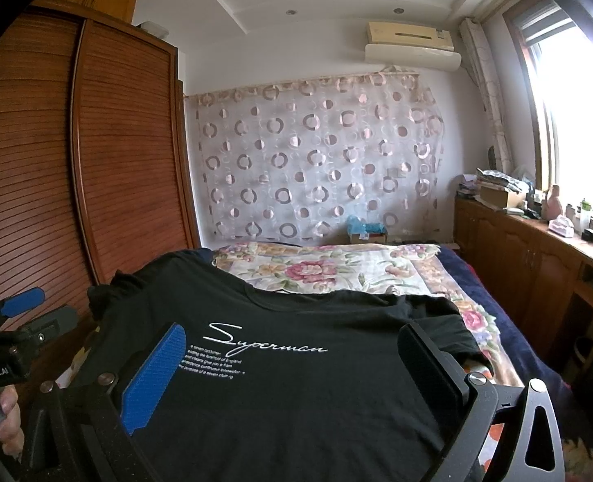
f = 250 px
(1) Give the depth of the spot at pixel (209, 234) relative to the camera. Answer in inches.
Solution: Roughly 94 in.
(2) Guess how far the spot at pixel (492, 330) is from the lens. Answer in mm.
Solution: Roughly 642 mm.
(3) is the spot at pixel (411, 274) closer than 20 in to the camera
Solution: No.
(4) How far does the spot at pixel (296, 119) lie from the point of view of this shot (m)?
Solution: Roughly 1.98 m.
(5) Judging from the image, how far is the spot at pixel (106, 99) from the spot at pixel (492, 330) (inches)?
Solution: Roughly 66 in.
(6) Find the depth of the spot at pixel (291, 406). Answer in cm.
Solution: Roughly 25 cm.
